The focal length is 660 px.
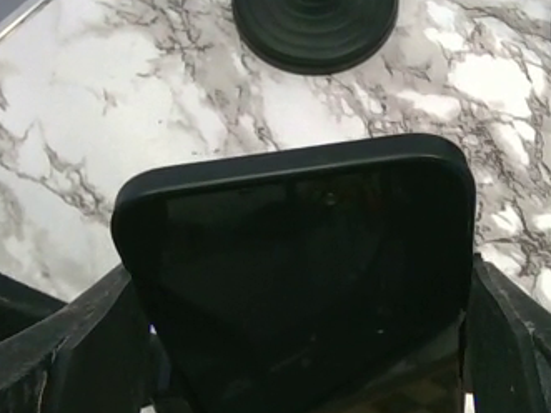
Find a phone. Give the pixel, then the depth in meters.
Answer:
[293,288], 0.138 meters

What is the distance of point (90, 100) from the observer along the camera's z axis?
1.432 feet

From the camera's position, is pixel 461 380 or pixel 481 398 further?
pixel 461 380

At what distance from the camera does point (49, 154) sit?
42.7 cm

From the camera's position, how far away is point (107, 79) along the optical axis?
440 mm

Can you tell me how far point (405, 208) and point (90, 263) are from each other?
12.25 inches

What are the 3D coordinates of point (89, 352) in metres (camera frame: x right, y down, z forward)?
(-0.030, 0.024, 0.111)

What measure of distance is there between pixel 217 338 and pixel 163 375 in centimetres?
2.0

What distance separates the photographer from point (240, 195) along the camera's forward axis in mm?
122

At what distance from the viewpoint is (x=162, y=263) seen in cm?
13.3

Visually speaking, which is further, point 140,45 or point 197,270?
point 140,45

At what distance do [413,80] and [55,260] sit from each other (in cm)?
25.0

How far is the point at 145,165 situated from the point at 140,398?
0.964ft

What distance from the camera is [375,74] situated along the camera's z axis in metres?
0.425

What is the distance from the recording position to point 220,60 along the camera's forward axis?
1.435 feet

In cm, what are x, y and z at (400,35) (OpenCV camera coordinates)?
(8.4, -11.5, 43.2)

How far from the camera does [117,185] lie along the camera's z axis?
0.417 m

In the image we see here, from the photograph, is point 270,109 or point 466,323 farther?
point 270,109
